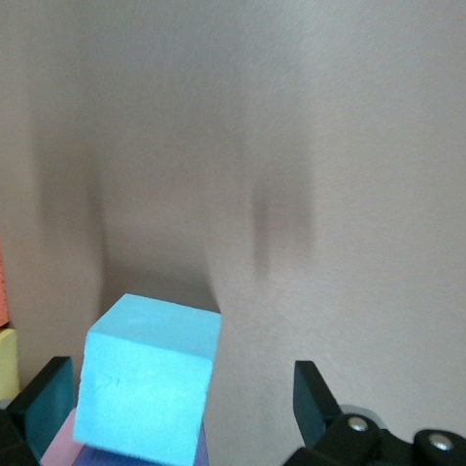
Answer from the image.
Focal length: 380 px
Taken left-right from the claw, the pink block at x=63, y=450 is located 3in left.
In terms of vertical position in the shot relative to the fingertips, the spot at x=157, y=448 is further down.
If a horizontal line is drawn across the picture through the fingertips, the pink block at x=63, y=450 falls below it.
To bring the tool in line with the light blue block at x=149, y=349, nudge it left.
